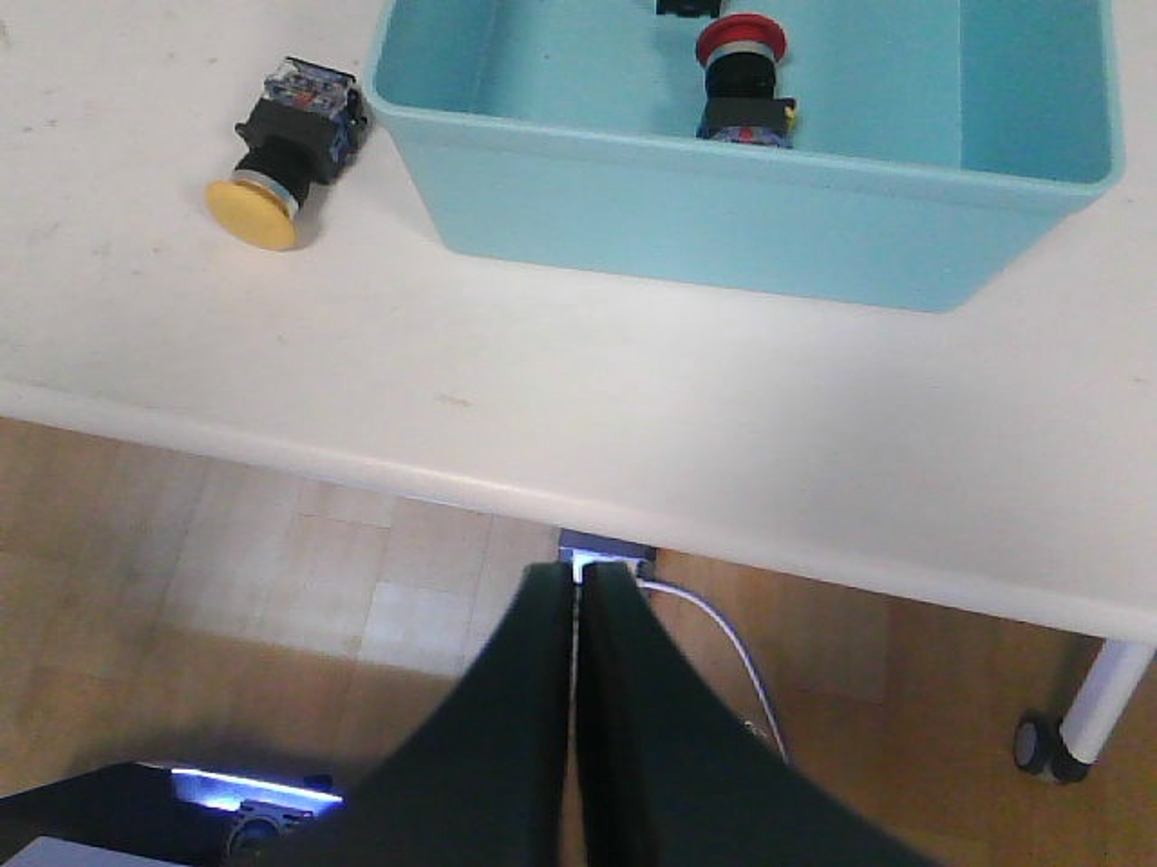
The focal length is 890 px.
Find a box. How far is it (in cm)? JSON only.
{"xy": [959, 127], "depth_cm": 39.3}
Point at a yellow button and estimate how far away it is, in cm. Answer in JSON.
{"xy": [246, 208], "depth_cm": 35.9}
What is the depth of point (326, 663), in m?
1.031
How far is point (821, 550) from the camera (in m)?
0.337
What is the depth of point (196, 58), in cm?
41.7
